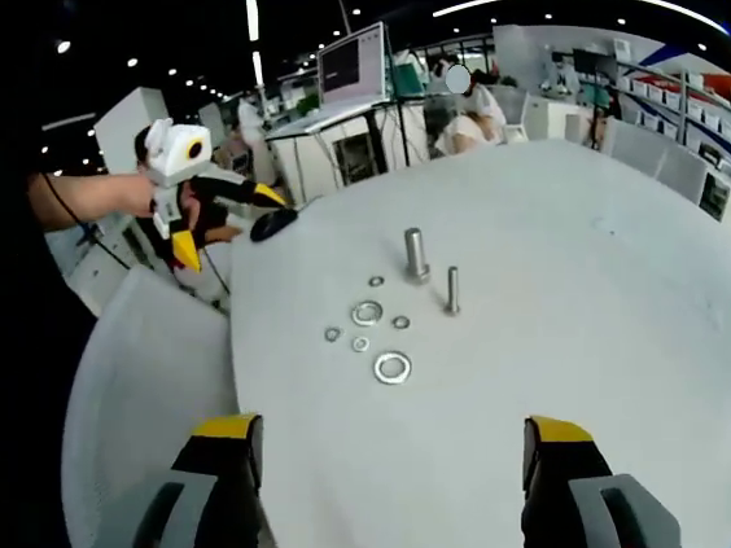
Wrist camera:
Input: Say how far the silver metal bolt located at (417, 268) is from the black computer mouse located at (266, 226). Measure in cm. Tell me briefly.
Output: Roughly 33.6 cm.
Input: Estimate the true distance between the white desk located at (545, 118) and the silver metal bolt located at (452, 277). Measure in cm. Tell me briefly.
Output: 311.5 cm or so.
